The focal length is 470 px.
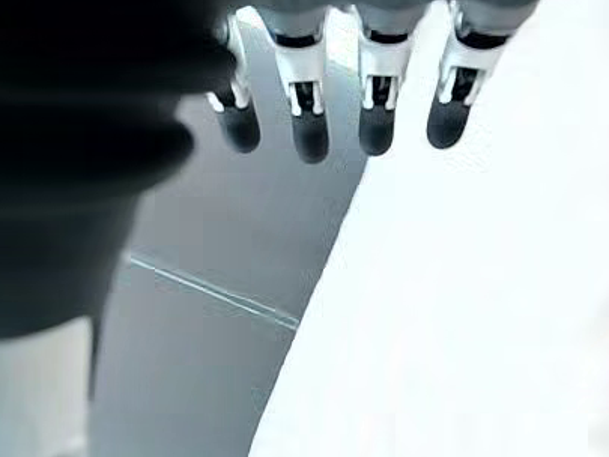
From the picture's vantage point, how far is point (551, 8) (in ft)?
0.95

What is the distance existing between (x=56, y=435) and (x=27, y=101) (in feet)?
0.28

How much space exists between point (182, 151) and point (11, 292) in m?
0.03

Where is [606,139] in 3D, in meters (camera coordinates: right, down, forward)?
(0.147, -0.044, 0.222)

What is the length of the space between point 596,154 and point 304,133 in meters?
0.14

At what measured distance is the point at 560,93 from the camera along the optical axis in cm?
25.7

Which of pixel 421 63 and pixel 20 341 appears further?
pixel 421 63

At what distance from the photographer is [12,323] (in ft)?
0.24

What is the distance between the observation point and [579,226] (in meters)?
0.21

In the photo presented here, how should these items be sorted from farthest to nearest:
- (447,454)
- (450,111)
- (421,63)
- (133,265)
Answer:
(133,265) > (421,63) > (447,454) > (450,111)

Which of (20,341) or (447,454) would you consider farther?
(447,454)

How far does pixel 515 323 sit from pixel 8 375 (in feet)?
0.70

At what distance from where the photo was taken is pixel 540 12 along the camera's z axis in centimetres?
29.9

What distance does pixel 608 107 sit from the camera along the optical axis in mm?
228

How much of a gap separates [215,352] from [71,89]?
1528mm

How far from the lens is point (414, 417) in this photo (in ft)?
1.00

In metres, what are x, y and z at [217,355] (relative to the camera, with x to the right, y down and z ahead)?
(-0.276, 0.404, 1.507)

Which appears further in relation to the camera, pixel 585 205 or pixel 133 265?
pixel 133 265

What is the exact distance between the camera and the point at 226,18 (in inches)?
2.94

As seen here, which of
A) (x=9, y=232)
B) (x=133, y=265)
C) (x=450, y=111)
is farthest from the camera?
(x=133, y=265)

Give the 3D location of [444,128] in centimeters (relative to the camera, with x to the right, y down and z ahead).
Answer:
(6.1, -4.4, 20.1)

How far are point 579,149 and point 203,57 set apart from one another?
0.22m

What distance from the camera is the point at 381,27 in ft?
0.51
